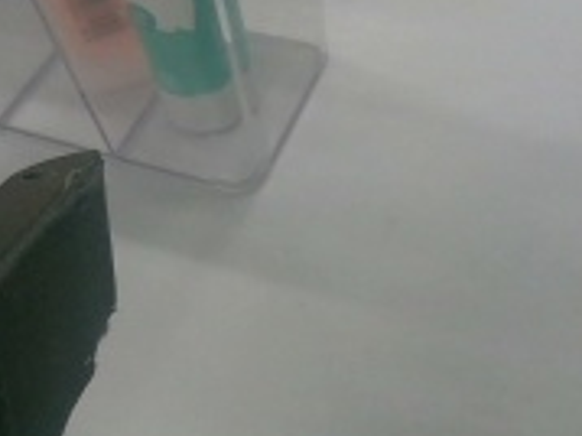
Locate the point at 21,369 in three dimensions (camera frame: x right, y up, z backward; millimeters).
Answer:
(-28, -16, -75)

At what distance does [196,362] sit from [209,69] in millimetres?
66

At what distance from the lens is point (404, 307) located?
0.165 metres

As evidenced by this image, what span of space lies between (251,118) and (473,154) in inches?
2.38

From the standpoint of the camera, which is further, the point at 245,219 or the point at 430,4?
the point at 430,4

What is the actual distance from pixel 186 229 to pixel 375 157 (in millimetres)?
54

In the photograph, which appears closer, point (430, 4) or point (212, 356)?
point (212, 356)

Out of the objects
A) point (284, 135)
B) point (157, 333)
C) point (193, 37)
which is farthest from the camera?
point (284, 135)

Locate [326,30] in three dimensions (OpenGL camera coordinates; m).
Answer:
(0.011, 0.059, -0.221)

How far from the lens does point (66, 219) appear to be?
8.7 cm

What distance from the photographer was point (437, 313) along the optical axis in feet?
0.535

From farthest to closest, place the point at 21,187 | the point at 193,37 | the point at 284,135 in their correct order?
the point at 284,135
the point at 193,37
the point at 21,187

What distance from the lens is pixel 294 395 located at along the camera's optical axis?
0.156 m

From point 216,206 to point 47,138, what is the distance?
0.191ft

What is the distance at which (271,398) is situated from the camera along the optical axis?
156 millimetres

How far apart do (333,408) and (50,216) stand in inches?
3.50

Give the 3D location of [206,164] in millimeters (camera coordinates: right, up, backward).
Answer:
(-22, 14, -186)

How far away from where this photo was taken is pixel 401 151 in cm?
19.1

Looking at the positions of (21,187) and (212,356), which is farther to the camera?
(212,356)

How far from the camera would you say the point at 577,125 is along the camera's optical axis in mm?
190

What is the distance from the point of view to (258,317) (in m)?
0.168

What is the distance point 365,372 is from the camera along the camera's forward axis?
0.157 metres

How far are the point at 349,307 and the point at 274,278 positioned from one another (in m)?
0.020
